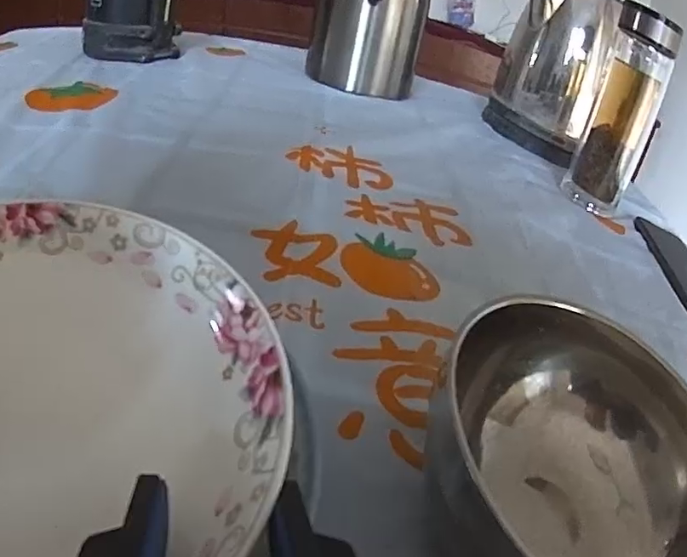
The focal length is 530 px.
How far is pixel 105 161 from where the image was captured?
316mm

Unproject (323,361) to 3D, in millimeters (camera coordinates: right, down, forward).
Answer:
(-8, 34, 213)

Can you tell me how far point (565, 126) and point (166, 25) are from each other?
1.556ft

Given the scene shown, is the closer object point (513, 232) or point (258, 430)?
point (258, 430)

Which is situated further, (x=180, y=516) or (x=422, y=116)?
(x=422, y=116)

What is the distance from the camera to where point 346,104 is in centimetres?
52.7

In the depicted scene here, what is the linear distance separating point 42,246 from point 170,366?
72 millimetres

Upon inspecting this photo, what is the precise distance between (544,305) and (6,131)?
1.258ft

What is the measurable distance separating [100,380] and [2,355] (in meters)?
0.039

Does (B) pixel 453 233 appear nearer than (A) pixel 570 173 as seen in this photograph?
Yes

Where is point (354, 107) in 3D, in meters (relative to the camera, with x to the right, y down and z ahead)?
(0.018, -0.176, 0.521)

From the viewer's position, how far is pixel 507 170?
491mm

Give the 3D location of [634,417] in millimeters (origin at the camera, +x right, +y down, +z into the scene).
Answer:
(113, 45, 171)

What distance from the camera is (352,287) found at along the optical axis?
0.261 m

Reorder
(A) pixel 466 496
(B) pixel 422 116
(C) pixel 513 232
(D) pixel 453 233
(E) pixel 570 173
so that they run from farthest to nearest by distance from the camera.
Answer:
(B) pixel 422 116, (E) pixel 570 173, (C) pixel 513 232, (D) pixel 453 233, (A) pixel 466 496

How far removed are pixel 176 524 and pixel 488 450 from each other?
10.4cm

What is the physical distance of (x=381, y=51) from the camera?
1.804 ft

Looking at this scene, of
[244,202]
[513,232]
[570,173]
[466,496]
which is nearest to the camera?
[466,496]

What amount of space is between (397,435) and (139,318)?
4.12 inches

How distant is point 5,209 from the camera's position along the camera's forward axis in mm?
164

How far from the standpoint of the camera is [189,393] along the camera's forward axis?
0.487ft

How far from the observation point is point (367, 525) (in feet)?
0.519

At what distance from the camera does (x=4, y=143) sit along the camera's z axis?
0.317m
